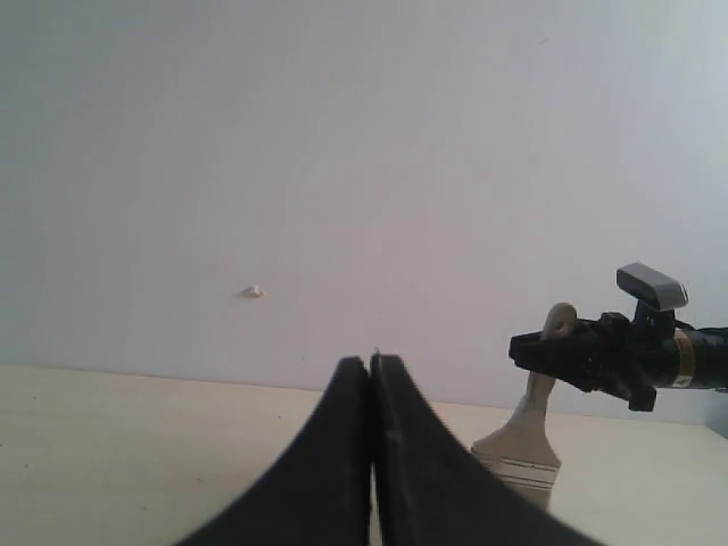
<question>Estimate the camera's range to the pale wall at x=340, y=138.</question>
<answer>65.9 centimeters.</answer>
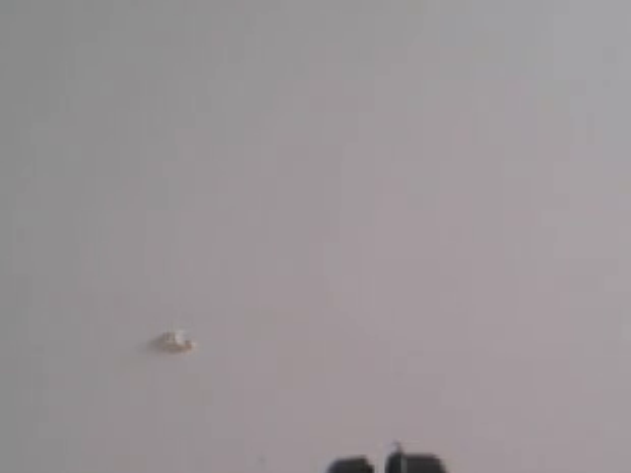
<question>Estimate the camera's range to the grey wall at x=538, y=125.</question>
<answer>71.7 centimeters.</answer>
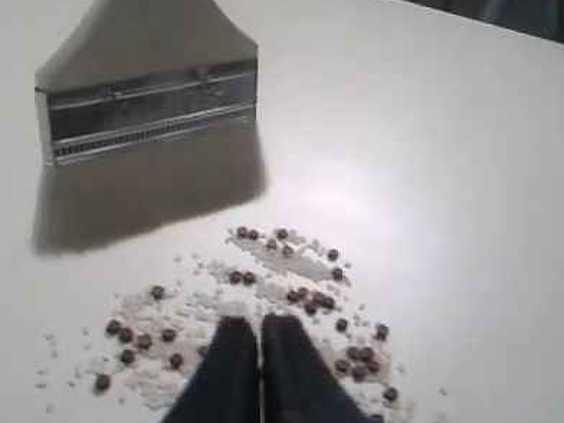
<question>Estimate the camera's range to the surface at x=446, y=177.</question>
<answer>57.6 centimeters.</answer>
